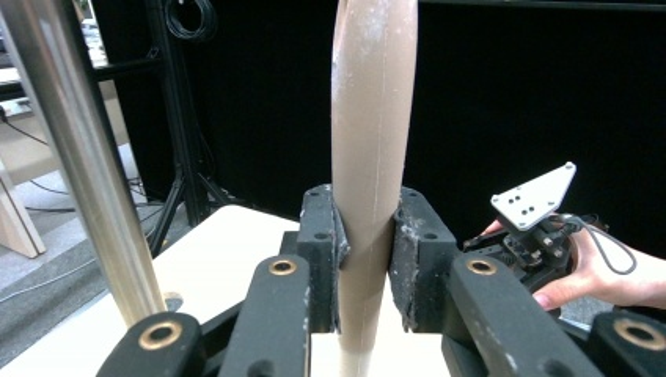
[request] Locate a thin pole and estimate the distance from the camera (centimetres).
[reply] (79, 173), 11 centimetres
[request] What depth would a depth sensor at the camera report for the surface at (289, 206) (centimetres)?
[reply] Its depth is about 150 centimetres.
